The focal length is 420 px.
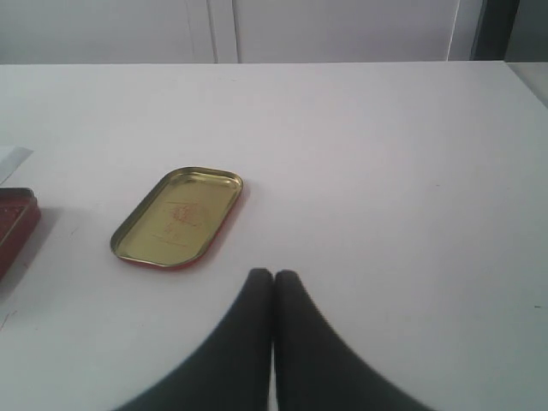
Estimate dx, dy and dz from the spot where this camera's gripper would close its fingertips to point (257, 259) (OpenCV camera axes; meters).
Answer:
(-0.013, 0.029, 0.241)

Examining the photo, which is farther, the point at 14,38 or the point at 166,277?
the point at 14,38

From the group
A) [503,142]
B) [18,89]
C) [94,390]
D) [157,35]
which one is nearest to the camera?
[94,390]

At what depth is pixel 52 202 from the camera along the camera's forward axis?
1.453ft

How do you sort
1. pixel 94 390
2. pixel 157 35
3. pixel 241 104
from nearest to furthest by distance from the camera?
pixel 94 390
pixel 241 104
pixel 157 35

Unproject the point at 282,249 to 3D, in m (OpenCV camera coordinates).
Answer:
(0.009, 0.053, 0.367)

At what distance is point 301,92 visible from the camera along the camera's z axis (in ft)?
2.036

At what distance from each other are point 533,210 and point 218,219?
289 mm

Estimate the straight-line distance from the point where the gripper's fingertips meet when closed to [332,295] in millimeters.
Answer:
214

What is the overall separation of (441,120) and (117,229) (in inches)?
15.72

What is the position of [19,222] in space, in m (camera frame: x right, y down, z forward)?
(-0.230, 0.031, 0.387)

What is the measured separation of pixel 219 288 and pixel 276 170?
0.170 metres

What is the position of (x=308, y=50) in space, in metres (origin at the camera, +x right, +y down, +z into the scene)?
(0.069, -0.266, 0.813)

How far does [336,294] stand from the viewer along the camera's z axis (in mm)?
324

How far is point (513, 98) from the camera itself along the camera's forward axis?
565 mm

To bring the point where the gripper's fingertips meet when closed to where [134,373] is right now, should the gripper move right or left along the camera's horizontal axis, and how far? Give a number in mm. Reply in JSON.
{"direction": "left", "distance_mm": 91}

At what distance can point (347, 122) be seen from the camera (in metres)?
0.541

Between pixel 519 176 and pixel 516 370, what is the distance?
22.4 centimetres

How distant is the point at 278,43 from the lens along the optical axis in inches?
31.99

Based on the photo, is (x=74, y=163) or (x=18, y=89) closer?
(x=74, y=163)

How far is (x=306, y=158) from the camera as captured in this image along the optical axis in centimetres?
48.0

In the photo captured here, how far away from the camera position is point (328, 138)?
0.513 metres

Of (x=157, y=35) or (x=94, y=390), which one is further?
(x=157, y=35)

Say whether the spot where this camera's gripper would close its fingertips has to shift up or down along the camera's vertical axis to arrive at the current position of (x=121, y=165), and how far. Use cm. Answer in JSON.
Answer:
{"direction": "up", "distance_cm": 5.8}

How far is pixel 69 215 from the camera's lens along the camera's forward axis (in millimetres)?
425

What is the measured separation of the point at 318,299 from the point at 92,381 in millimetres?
160

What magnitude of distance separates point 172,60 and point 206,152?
1.424 ft
